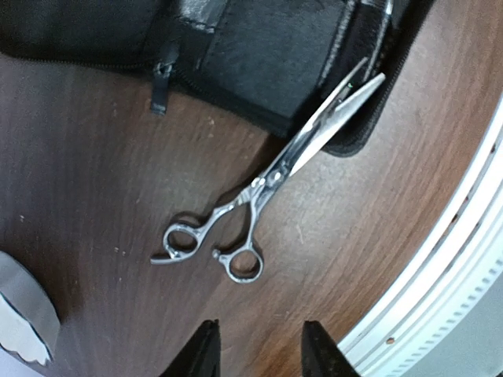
Q1. I need to point straight at the scissors. How much left/right, how much up/down? Measure in m.
A1. right 0.033m, up 0.076m

Q2. If the hand keeps moving straight where it points, how far until the fingertips are level with the scissors? Measure in m.
A2. ~0.055m

